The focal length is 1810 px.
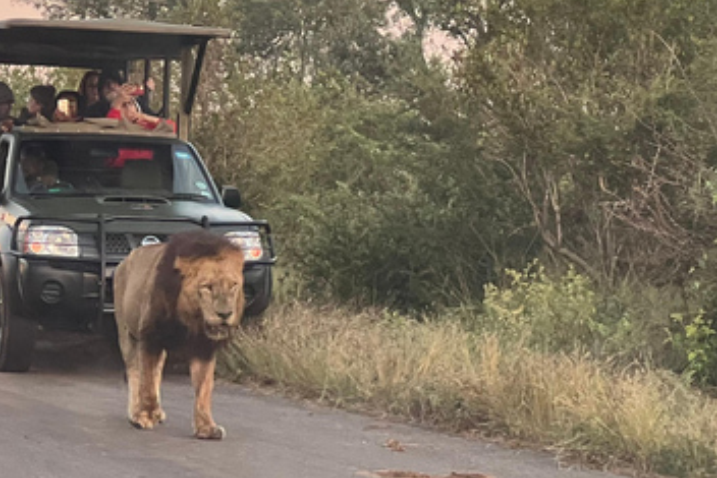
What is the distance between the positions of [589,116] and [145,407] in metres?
5.35

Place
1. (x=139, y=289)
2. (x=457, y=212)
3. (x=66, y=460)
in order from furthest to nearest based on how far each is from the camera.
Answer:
(x=457, y=212), (x=139, y=289), (x=66, y=460)

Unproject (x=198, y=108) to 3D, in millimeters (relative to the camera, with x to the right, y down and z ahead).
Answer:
(-1609, -1311, 18148)

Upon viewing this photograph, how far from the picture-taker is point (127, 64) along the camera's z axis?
16.1 meters

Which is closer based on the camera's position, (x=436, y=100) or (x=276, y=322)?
(x=276, y=322)

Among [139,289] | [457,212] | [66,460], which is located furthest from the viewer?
[457,212]

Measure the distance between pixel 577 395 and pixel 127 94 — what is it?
6177 millimetres

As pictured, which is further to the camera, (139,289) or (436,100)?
(436,100)

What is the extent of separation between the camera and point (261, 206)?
18266mm

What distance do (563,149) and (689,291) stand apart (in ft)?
7.37

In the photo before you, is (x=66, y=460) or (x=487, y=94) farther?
(x=487, y=94)

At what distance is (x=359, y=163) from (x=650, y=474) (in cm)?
1029

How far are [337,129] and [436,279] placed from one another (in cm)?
442

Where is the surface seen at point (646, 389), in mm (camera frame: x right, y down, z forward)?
(1568, 818, 10025)

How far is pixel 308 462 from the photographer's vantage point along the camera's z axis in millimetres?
9013

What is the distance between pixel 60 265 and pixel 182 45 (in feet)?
11.6

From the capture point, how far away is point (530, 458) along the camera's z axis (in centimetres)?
938

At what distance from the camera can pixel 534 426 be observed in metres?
9.98

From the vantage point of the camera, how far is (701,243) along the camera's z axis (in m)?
13.2

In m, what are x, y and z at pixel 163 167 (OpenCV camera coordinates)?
(-1.53, -0.56, 14.22)

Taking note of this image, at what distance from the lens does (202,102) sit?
713 inches

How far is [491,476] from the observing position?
8.72 metres

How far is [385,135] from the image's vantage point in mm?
18599
